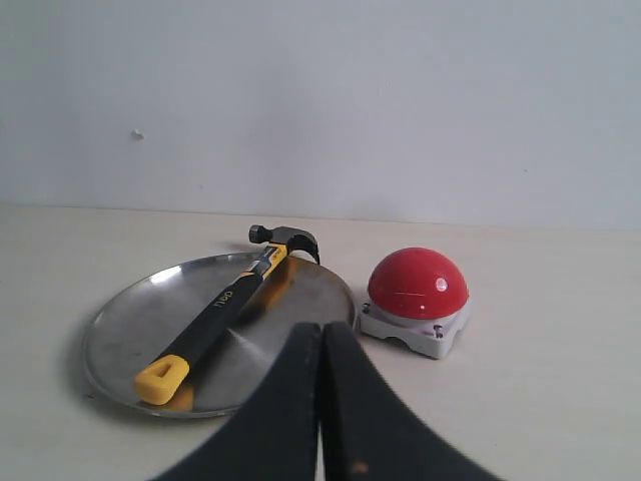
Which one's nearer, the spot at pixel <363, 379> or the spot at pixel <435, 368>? The spot at pixel <363, 379>.
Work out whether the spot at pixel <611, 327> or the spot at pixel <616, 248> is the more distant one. The spot at pixel <616, 248>.
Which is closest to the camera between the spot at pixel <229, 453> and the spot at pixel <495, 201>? The spot at pixel <229, 453>.
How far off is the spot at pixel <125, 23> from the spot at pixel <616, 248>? 0.709 m.
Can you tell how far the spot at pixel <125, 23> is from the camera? 0.688 m.
